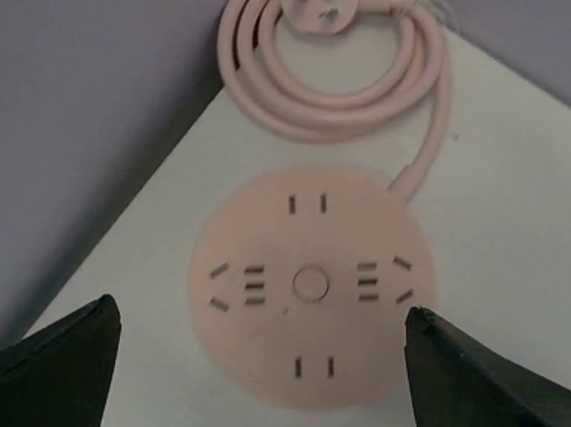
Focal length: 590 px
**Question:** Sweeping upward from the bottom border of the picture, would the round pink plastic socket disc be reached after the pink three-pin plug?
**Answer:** No

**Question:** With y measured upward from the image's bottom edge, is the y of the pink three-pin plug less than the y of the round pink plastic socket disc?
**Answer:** No

